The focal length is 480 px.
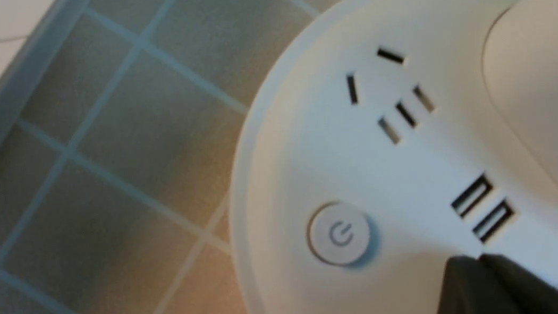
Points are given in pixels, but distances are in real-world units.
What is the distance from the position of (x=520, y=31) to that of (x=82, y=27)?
0.403ft

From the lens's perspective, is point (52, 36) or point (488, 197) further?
point (52, 36)

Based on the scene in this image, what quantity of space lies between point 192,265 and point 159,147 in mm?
37

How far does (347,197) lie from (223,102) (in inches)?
2.12

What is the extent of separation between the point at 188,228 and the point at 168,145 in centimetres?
2.6

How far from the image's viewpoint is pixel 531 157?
0.126 meters

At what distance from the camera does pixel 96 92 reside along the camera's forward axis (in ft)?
0.487

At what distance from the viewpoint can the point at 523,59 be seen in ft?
0.369

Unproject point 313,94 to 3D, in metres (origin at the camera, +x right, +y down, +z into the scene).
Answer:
(0.009, -0.016, 0.124)

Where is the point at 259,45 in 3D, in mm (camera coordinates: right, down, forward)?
(-6, -35, 155)

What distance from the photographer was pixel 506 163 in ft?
0.414

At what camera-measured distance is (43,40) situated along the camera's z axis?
0.148m

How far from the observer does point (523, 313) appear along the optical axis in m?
0.096

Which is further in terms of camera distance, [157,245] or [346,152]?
[157,245]

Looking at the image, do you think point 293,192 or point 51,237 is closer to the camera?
point 293,192

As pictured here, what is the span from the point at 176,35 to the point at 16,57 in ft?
0.175

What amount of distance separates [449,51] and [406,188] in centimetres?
3.9

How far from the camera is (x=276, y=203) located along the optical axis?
0.120 metres

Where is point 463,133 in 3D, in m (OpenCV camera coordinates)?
(0.048, -0.006, 0.126)

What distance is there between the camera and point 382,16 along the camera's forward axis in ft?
0.427

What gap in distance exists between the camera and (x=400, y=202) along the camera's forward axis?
0.122 m
